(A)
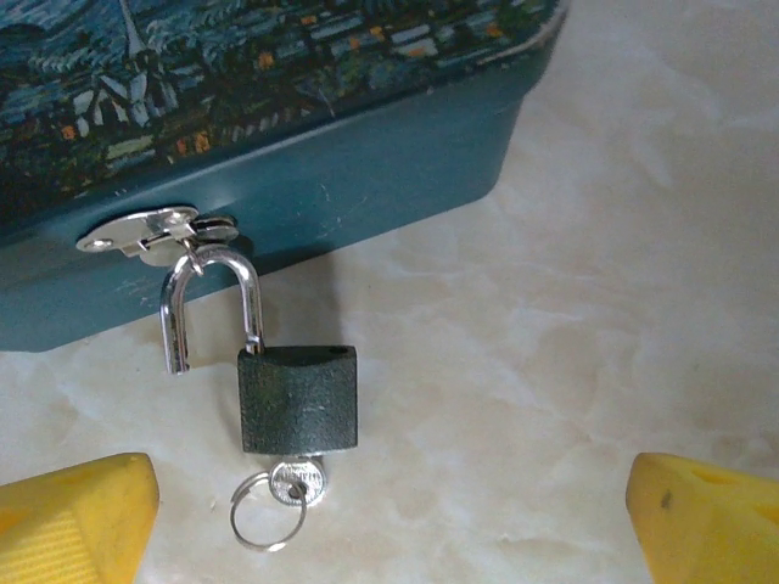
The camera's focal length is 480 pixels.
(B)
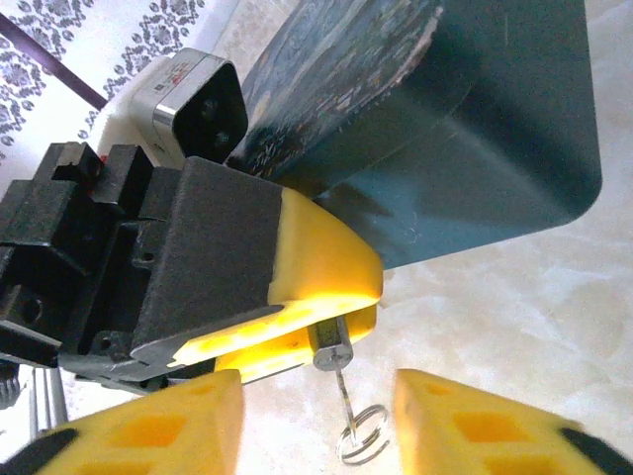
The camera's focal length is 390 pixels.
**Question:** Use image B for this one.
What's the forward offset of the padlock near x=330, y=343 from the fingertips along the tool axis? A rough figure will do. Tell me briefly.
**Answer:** Looks like 1 inch.

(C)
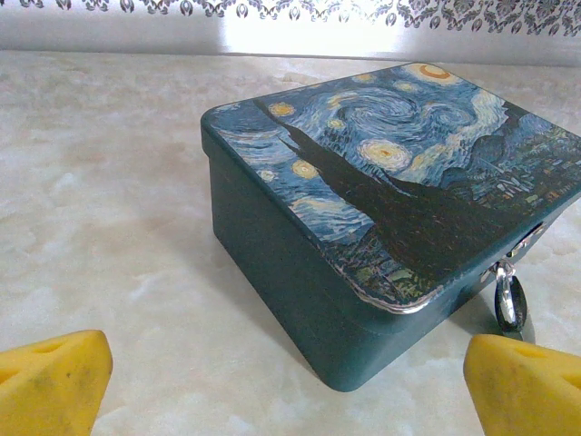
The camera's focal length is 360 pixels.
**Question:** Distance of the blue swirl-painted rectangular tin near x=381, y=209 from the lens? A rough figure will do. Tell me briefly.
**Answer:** Maybe 5 inches.

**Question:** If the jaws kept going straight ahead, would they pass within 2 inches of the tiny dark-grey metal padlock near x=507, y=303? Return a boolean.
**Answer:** false

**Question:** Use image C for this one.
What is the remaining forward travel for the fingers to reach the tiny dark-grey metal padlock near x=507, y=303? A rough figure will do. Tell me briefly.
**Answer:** 2 inches in the pointing direction.

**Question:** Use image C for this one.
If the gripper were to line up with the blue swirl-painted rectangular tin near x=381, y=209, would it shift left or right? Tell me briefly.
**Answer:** Should be right.

